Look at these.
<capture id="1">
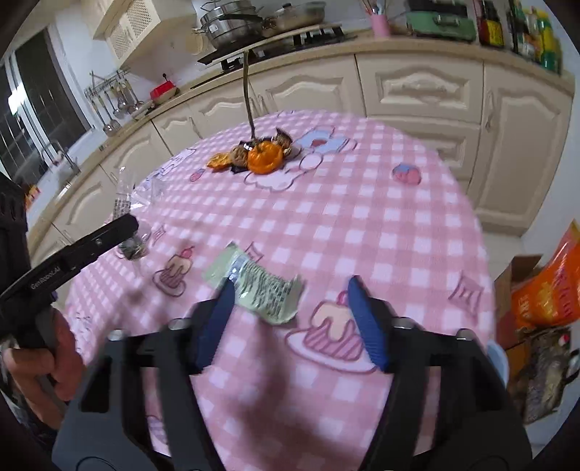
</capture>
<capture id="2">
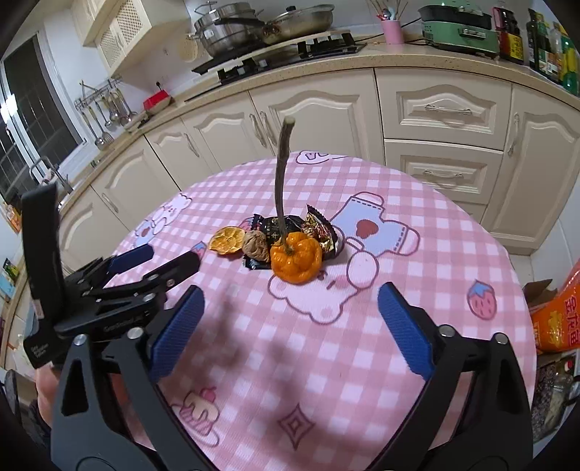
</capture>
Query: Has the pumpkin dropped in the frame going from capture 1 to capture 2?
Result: Yes.
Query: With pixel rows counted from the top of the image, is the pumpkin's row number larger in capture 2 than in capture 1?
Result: Yes.
